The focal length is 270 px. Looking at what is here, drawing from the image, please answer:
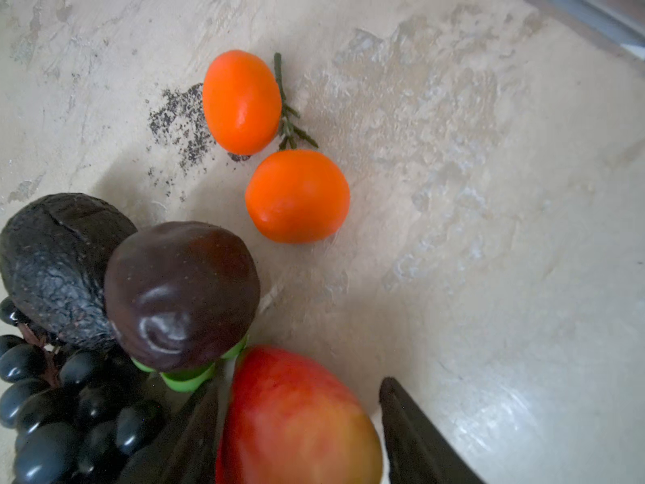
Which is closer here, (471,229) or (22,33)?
(471,229)

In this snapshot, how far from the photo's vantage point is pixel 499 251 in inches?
4.81

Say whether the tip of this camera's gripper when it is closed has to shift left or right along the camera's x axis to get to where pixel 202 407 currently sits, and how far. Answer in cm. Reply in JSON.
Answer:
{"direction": "left", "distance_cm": 2.9}

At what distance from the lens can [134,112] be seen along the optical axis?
0.173m

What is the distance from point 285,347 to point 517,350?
0.098 metres

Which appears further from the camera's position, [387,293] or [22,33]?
[22,33]

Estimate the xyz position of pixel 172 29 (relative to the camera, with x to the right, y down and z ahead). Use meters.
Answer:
(-0.103, -0.135, 0.175)

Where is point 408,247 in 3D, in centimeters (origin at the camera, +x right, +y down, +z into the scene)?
(3.8, 0.3, 12.9)

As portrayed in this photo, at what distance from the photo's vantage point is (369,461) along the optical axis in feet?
0.264

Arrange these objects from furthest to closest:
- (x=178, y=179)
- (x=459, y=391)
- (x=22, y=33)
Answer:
(x=22, y=33)
(x=178, y=179)
(x=459, y=391)

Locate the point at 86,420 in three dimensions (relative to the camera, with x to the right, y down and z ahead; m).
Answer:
(-0.097, 0.069, 0.102)

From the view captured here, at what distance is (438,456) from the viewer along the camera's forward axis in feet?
0.218

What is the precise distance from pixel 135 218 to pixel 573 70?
23.4cm

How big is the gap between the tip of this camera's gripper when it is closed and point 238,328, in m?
0.032

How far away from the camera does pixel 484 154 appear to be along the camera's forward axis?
128mm

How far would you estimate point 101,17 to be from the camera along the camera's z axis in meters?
0.193

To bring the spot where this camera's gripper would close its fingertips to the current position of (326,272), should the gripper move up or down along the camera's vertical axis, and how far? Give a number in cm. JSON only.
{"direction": "up", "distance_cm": 3.7}

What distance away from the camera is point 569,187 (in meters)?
0.121

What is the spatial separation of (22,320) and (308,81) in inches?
8.46

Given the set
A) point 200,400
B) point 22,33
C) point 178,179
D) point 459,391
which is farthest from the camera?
point 22,33

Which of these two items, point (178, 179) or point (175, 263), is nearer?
point (175, 263)

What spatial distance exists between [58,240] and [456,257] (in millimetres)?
174

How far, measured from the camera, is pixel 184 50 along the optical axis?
170mm

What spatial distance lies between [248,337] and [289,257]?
1.75 inches

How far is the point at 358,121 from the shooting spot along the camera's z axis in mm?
140

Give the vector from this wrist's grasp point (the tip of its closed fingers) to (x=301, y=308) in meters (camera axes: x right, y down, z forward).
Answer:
(-0.002, -0.020, 0.040)

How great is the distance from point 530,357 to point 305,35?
18.0cm
